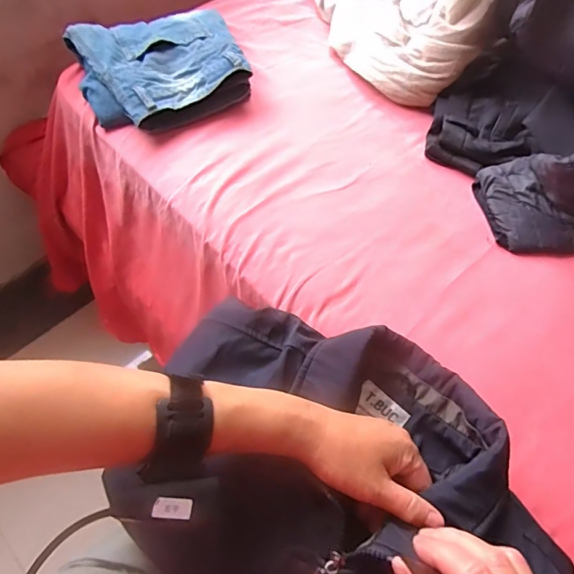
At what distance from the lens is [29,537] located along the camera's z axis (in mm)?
903

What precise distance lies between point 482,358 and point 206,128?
1.677 feet

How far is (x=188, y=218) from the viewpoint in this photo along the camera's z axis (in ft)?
2.138

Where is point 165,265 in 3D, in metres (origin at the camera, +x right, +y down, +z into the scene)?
(-0.193, -0.035, 0.737)

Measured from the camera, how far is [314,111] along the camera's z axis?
2.425 feet

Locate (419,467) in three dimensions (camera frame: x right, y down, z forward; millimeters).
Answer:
(101, 138, 352)

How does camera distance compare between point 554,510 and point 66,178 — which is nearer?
point 554,510

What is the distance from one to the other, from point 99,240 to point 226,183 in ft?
0.946

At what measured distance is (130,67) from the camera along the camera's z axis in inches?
27.26

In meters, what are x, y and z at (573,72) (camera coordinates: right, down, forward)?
(0.398, -0.299, 0.625)

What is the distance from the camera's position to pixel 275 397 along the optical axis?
0.333 meters

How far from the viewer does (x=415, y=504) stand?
330 mm

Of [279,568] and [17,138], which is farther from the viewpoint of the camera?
[17,138]

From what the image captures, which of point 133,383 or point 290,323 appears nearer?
point 133,383

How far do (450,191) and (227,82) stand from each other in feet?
1.221

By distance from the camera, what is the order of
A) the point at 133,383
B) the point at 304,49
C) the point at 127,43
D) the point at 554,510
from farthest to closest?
1. the point at 304,49
2. the point at 127,43
3. the point at 554,510
4. the point at 133,383

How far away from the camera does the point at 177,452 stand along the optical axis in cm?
30.0

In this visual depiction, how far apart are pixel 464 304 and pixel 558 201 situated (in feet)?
0.661

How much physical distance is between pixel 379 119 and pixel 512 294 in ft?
1.154

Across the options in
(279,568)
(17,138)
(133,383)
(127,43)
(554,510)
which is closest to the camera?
(133,383)

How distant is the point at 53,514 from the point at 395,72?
40.32 inches

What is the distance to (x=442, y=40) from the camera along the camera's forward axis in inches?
26.68

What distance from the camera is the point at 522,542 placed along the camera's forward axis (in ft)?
1.154
